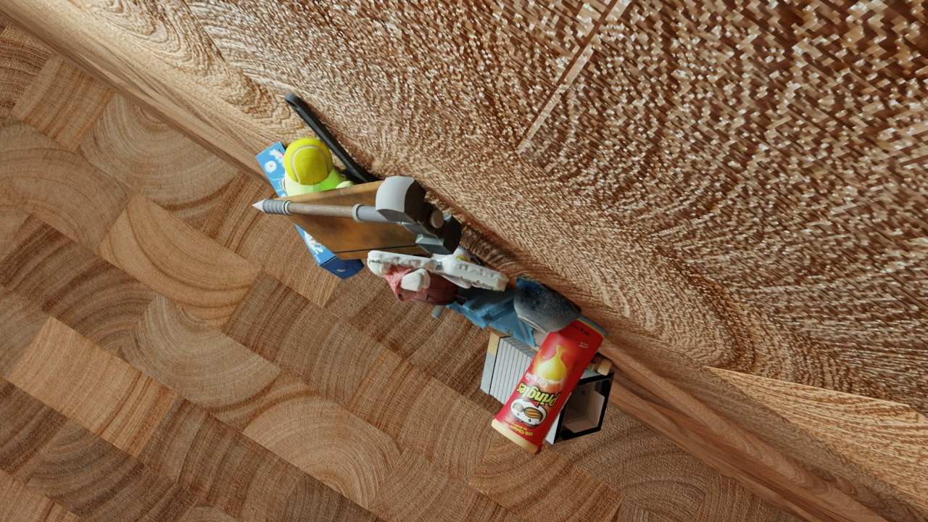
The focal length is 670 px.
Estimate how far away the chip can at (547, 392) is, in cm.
102.7
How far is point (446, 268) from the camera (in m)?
0.913
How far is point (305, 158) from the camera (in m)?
0.875
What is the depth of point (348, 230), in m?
0.964
